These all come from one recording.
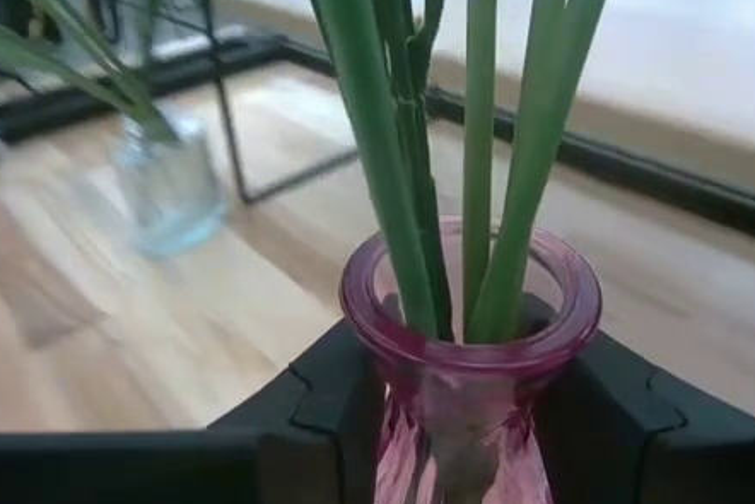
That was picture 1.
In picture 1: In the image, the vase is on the left.
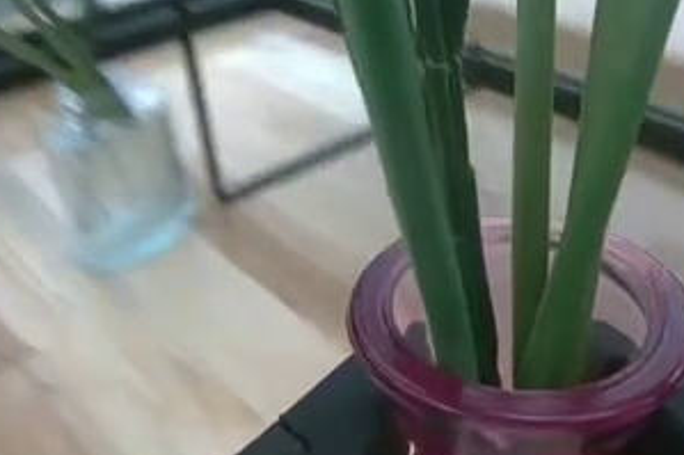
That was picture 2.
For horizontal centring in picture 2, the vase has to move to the right.
